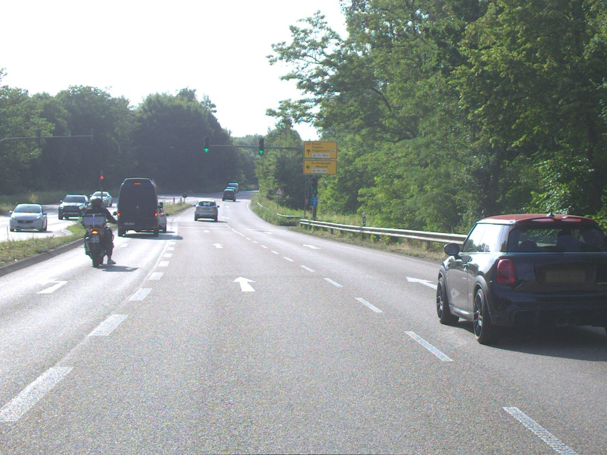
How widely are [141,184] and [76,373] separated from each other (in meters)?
50.9

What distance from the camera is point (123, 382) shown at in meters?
11.3

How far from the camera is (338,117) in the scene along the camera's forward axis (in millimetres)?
62684

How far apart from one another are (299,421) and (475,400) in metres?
1.82

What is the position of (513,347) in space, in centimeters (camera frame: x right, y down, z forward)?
(215, 122, 1332)

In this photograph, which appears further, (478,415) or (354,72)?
(354,72)

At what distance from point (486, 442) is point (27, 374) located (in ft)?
16.2

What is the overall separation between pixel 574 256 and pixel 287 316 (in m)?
5.78

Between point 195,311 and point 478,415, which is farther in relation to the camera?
point 195,311

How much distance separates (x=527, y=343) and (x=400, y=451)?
17.5 feet

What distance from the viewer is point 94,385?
36.2 feet

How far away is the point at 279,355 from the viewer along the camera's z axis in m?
13.4

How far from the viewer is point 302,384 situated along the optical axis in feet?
36.8

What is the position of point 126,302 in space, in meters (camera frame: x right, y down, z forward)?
(-2.79, 1.18, 20.51)

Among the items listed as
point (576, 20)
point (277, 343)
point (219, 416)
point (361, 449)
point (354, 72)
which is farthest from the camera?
point (354, 72)

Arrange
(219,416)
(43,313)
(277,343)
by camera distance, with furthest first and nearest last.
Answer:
(43,313)
(277,343)
(219,416)

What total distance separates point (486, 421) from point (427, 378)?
233 centimetres

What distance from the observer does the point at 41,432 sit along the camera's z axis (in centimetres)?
866

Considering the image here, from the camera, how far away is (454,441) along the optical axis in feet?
27.9

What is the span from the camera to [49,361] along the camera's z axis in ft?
41.9

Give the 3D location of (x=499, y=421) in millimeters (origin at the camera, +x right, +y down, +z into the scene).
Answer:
(1426, 1399, 9459)

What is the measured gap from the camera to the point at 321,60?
227 feet
